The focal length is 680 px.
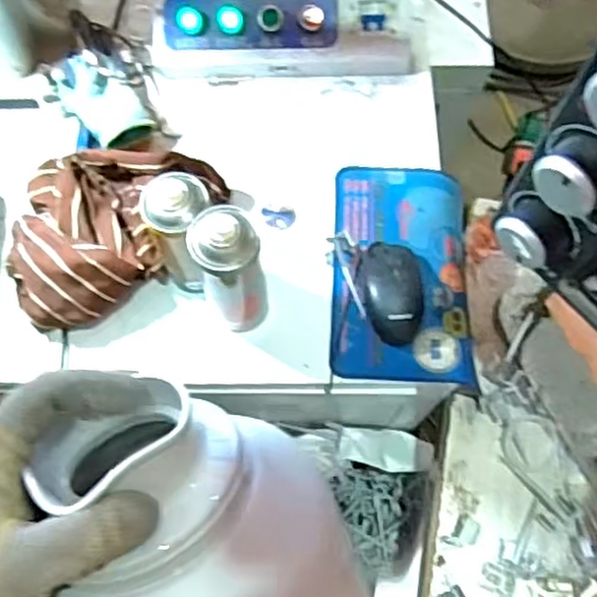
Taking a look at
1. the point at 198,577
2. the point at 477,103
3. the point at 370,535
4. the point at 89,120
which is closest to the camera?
the point at 198,577

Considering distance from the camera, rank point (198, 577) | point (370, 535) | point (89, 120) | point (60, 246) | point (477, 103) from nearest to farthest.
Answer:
point (198, 577), point (60, 246), point (89, 120), point (370, 535), point (477, 103)

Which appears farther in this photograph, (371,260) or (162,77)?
(162,77)

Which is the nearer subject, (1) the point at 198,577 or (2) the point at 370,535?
(1) the point at 198,577

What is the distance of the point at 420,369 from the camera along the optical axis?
0.756 meters

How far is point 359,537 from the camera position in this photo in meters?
1.050

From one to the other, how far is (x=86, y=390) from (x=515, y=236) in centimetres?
34.0

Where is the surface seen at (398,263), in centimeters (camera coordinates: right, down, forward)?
(11.2, -4.0, 76.2)

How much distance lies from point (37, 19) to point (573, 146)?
699 mm

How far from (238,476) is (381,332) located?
1.592ft

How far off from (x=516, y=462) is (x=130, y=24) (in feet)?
2.492

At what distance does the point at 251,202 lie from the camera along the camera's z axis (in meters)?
0.832

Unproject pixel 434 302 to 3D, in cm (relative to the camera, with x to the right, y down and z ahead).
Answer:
(15.4, 0.4, 77.9)

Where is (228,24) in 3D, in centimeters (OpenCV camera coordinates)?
(-8.8, -34.7, 85.3)

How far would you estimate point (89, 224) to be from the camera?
2.532ft

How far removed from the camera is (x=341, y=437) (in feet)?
3.230

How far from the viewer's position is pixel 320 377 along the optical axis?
75.3cm

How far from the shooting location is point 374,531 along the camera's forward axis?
1.056 m

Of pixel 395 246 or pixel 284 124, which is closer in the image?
pixel 395 246

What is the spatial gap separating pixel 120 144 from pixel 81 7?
9.88 inches

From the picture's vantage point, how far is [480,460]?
2.610ft

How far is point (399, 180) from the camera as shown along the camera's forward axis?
837 millimetres

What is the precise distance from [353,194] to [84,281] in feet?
1.096
